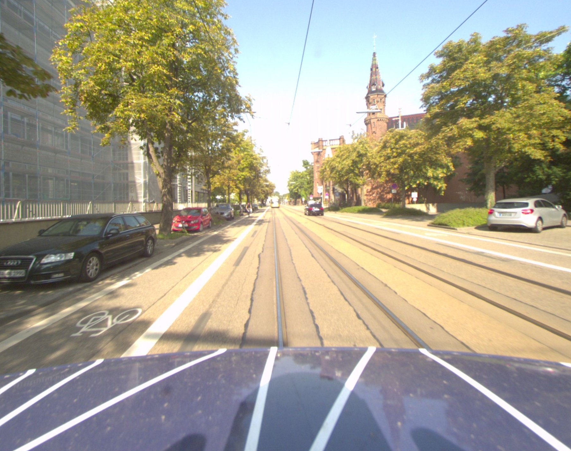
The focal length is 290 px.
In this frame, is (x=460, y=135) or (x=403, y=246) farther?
(x=460, y=135)

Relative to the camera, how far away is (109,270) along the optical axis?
6.93 meters

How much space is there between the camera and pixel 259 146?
44523 millimetres

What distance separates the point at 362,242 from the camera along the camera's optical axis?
11600 mm

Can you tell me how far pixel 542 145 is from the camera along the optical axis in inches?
750

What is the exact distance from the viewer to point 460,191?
4518cm

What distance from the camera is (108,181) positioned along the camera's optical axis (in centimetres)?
2974

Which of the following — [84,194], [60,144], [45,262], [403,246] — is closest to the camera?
[45,262]

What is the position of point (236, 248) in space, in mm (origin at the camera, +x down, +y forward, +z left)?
(826, 10646, 1837)

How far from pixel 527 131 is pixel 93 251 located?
57.6 ft

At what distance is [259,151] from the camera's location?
44.4m

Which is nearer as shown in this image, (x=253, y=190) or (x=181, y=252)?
(x=181, y=252)

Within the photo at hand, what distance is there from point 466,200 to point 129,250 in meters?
49.1

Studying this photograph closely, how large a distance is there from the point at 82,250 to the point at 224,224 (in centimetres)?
1682

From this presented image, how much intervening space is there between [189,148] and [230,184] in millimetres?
19351

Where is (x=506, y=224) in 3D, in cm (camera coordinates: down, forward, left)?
(-7, 1266, -926)

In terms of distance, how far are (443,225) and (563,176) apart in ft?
25.5

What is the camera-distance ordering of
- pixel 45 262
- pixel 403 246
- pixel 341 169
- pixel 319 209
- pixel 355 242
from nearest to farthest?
1. pixel 45 262
2. pixel 403 246
3. pixel 355 242
4. pixel 319 209
5. pixel 341 169

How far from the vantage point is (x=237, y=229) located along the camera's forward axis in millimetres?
18025

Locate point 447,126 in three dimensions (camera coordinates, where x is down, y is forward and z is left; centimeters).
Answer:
(-618, 1808, -1007)

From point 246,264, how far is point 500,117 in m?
15.0

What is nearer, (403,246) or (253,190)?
(403,246)

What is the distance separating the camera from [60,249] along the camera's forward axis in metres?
5.96
